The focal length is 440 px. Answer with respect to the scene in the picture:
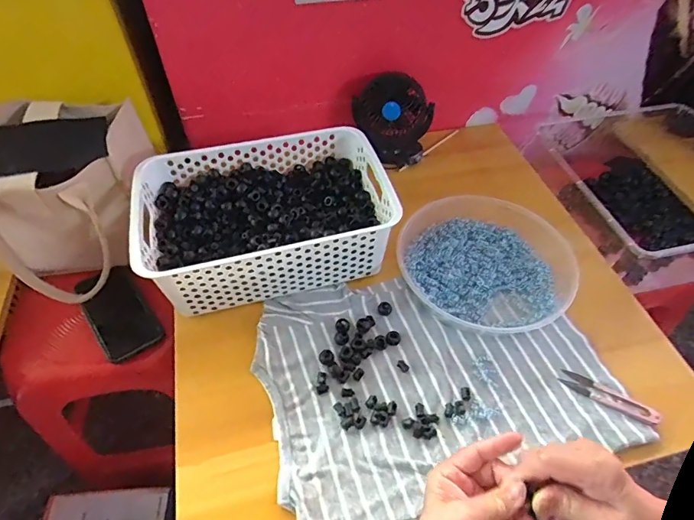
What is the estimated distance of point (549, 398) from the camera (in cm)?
50.2

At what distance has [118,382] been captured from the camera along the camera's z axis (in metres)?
0.66

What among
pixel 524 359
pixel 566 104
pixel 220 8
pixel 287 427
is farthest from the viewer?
pixel 566 104

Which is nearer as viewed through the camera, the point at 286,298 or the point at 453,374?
the point at 453,374

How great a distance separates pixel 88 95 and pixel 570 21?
783 millimetres

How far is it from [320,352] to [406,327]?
113mm

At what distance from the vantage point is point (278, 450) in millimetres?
463

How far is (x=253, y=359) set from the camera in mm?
523

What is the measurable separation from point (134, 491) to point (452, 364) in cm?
60.3

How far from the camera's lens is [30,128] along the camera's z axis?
57.2 centimetres

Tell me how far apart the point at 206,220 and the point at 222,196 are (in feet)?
0.13

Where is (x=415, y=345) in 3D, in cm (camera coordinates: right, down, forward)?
(8.4, 10.4, 53.8)

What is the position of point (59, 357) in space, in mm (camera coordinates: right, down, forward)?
(-420, 142, 643)

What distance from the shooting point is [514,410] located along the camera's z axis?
0.49 m

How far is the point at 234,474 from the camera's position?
45.0 centimetres

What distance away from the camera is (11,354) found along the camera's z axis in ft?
2.06

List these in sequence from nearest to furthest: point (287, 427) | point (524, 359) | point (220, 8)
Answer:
point (287, 427) → point (524, 359) → point (220, 8)

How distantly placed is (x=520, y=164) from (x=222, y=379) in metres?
0.63

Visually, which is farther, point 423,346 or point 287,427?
point 423,346

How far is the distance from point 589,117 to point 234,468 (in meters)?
0.87

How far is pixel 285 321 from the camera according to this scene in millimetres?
551

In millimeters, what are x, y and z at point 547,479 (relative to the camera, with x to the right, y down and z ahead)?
(162, 178, 357)
